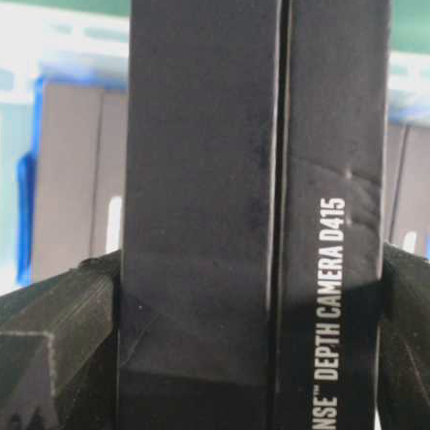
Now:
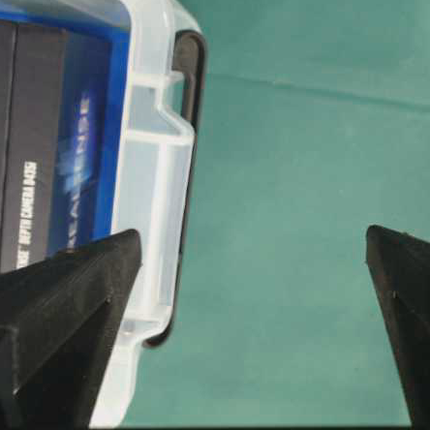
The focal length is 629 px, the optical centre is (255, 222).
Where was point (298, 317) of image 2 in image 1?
out of view
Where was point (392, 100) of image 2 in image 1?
out of view
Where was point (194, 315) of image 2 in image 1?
out of view
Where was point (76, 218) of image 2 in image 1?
hidden
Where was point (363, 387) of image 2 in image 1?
out of view
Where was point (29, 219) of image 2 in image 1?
hidden
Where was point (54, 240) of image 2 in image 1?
hidden
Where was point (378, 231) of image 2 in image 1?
on the gripper
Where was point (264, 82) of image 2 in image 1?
out of view
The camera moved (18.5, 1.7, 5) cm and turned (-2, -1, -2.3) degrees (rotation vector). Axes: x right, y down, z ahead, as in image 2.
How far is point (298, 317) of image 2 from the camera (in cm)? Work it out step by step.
Same point in image 1: out of view, so can't triangulate
Depth by eye ≈ 41.8 cm
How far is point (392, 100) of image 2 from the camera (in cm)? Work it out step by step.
Same point in image 1: out of view, so can't triangulate
Depth by eye ≈ 38.8 cm
